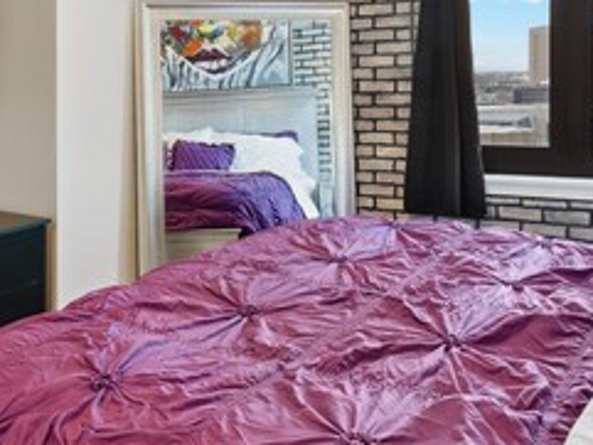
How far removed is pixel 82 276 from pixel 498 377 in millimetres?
2203

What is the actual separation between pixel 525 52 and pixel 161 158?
177 cm

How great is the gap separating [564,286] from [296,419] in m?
1.02

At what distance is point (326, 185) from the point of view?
152 inches

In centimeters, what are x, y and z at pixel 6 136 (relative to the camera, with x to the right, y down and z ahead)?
(-123, -37, 320)

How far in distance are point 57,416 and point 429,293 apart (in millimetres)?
967

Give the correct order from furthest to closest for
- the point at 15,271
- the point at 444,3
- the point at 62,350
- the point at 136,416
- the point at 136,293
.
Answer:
the point at 444,3 → the point at 15,271 → the point at 136,293 → the point at 62,350 → the point at 136,416

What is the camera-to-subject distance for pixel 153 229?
3435 millimetres

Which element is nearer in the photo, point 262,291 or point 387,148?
point 262,291

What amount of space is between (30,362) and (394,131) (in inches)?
105

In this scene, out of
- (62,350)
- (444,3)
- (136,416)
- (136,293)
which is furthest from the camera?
(444,3)

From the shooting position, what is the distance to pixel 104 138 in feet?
10.8

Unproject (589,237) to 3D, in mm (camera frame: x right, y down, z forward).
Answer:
(1279, 45, 3558)

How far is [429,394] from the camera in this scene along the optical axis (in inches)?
54.6

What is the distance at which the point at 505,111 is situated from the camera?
3.75 m

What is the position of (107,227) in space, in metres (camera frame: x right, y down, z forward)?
(-0.82, 0.01, 3.36)

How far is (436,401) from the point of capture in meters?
1.35

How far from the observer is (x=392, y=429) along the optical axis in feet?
4.08

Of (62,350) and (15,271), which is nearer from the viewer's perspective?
(62,350)

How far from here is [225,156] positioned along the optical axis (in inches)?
143

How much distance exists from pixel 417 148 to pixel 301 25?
0.83 m

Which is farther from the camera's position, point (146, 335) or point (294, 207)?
point (294, 207)

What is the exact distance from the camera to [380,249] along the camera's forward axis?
2.37 metres
